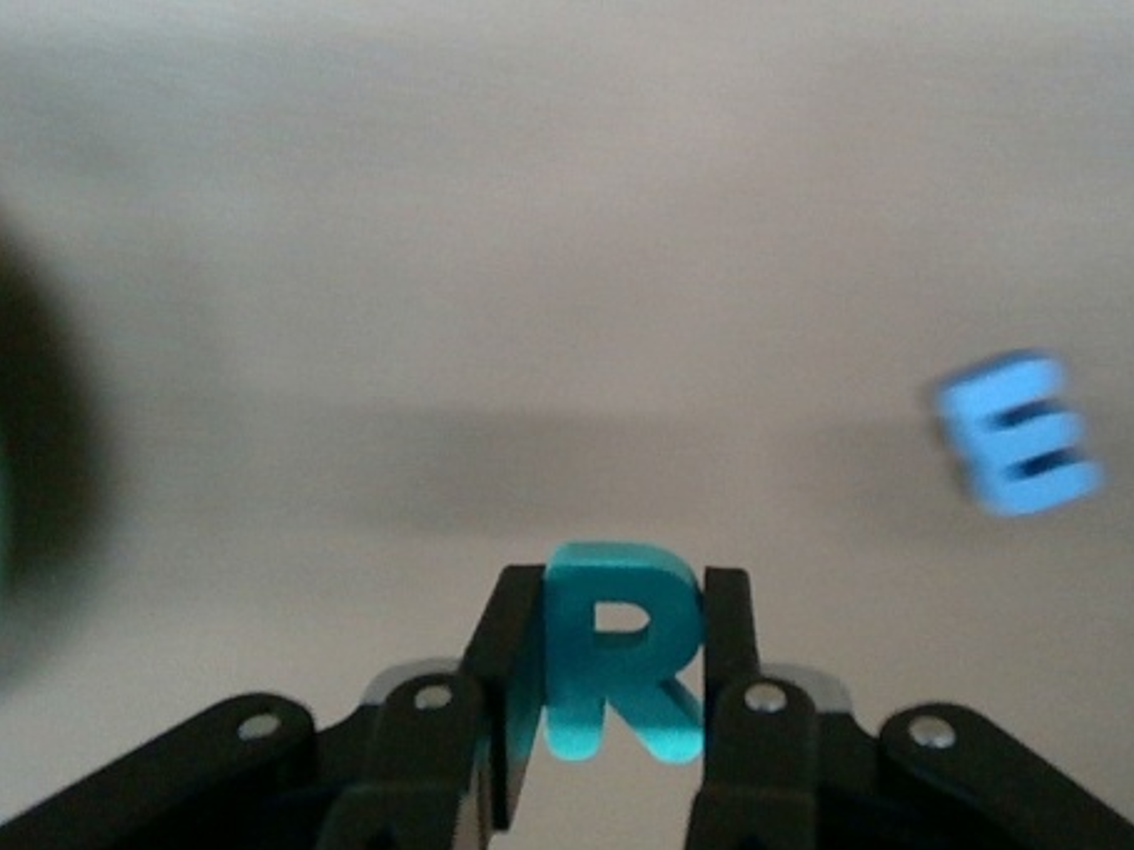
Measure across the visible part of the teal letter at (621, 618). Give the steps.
Actual size ≈ 2.7 cm
Opposite edges: (621, 542), (621, 716)
Size in pixels = 716 − 542 = 174 px
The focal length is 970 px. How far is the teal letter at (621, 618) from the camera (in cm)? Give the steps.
Distance from the camera = focal length × actual size / size in pixels = 970 × 2.7 / 174 = 15.1 cm
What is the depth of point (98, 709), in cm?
26.6
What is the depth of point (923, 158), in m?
0.211
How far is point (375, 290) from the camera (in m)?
0.227
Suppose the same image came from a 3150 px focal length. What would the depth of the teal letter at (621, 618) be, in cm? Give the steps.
Distance from the camera = focal length × actual size / size in pixels = 3150 × 2.7 / 174 = 48.9 cm
